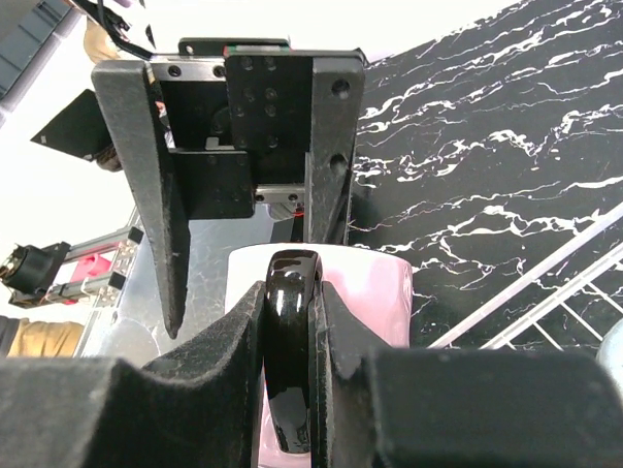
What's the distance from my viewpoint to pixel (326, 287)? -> About 13.1 cm.
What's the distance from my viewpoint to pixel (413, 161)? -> About 54.8 cm.
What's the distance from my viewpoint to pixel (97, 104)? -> About 136.5 cm.
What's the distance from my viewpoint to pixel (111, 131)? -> About 17.3 cm.
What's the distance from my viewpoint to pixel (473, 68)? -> About 57.3 cm.
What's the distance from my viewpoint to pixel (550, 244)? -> About 39.3 cm.
